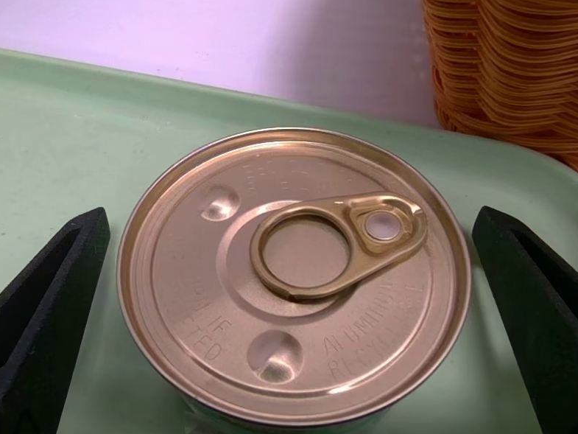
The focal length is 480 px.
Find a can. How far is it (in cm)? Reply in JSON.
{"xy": [294, 259], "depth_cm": 10.0}
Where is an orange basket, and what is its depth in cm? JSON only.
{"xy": [573, 54], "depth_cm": 10.1}
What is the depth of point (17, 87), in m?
0.19
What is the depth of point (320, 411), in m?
0.08
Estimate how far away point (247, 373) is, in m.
0.09
